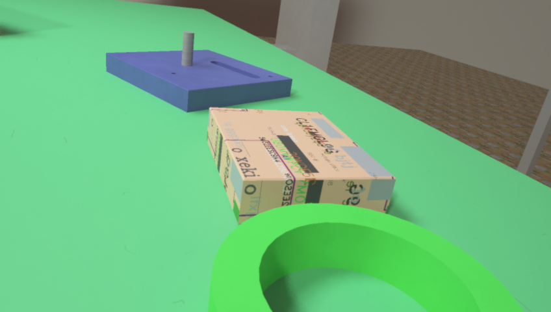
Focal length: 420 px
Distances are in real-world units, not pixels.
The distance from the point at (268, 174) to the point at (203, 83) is 19 cm.
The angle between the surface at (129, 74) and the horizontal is 90°.
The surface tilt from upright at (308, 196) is 0°.
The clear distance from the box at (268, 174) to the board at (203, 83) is 6 cm.
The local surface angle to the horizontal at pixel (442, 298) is 90°.
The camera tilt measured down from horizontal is 23°.
